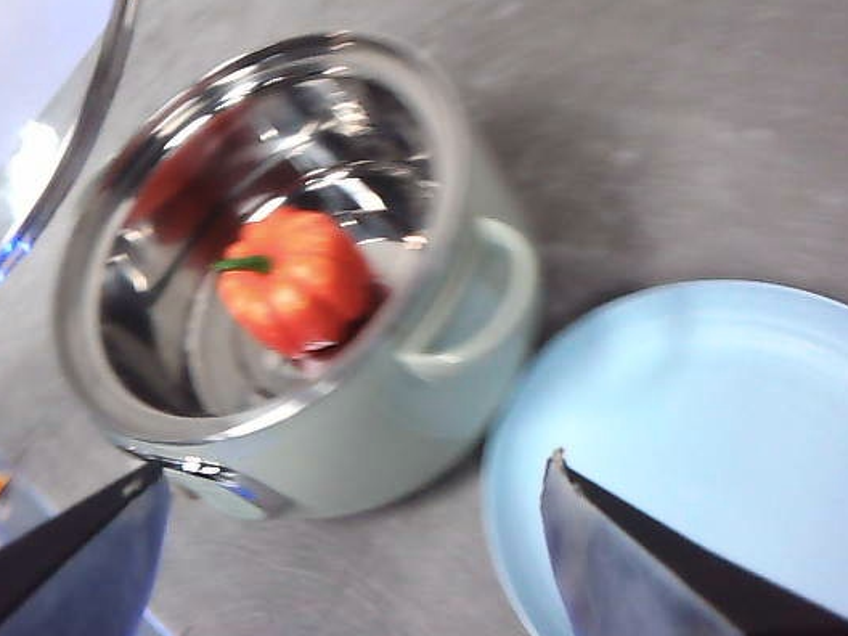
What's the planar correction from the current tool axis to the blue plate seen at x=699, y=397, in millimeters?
The alignment correction needed for the blue plate seen at x=699, y=397 in gripper coordinates is 164 mm right and 80 mm down.
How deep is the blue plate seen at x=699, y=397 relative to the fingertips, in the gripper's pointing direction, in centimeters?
19.8 cm.
